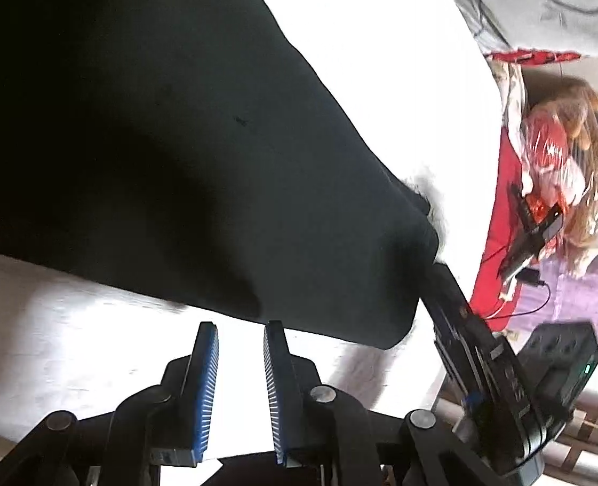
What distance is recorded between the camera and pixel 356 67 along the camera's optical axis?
0.175 metres

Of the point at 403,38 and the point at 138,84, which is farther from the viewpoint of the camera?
the point at 403,38

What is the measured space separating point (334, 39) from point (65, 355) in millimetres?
204

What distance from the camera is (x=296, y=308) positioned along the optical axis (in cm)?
16.8

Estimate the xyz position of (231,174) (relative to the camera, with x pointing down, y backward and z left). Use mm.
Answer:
(-26, -121, 25)

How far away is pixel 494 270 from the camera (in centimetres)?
61.4

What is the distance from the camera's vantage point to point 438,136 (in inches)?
10.61

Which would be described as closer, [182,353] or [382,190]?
[182,353]

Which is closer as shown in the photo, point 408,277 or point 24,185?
point 24,185

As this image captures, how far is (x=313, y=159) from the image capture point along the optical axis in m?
0.150

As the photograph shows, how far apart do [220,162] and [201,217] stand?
0.022m

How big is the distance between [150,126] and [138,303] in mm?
69

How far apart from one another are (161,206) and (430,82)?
255 millimetres

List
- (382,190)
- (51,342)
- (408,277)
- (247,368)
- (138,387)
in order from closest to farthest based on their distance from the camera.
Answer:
(51,342) < (138,387) < (247,368) < (382,190) < (408,277)

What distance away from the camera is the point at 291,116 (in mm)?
136

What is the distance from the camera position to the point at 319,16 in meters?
0.148

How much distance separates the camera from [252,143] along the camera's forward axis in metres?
0.125

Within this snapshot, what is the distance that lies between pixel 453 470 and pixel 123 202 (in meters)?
0.120

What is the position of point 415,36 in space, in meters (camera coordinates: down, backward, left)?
(-0.171, -0.225, -0.106)

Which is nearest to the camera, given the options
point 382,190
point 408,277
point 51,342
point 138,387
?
point 51,342

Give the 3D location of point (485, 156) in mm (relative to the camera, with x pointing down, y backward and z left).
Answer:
(-118, -398, -267)

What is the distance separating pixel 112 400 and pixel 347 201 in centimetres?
15.3

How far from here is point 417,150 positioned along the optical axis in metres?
0.242
